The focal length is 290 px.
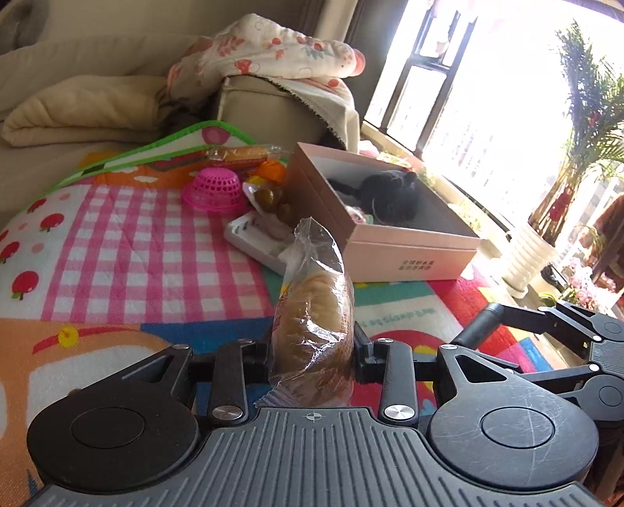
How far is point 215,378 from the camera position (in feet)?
0.244

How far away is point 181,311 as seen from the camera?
0.202 metres

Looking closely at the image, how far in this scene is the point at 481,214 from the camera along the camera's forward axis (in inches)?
76.68

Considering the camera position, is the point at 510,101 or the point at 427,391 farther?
the point at 510,101

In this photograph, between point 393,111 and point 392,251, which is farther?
point 393,111

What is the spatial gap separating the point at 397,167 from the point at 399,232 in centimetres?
22.5

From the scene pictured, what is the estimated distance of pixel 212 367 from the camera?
0.087m

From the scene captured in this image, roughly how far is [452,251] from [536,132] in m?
2.257

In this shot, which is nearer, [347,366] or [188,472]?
[188,472]

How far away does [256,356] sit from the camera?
0.319 ft

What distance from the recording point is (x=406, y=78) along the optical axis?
271.0 cm

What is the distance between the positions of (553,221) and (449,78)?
1.747 meters

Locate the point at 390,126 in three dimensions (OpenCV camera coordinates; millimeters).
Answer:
(905, -1517, 3078)

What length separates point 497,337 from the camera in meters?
0.287

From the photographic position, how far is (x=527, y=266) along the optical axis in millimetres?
1339

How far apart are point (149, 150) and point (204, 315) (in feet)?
1.012

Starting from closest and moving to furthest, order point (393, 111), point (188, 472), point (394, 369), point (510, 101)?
point (188, 472) → point (394, 369) → point (510, 101) → point (393, 111)

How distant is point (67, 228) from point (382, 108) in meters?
3.603

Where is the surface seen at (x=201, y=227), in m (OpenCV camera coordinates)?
(-0.115, -0.030, 0.283)

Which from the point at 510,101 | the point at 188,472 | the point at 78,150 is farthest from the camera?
the point at 510,101

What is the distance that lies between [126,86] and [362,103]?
856 mm

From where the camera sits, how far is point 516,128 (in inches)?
69.25

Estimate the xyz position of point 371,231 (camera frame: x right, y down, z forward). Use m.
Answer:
(0.050, -0.022, 0.249)
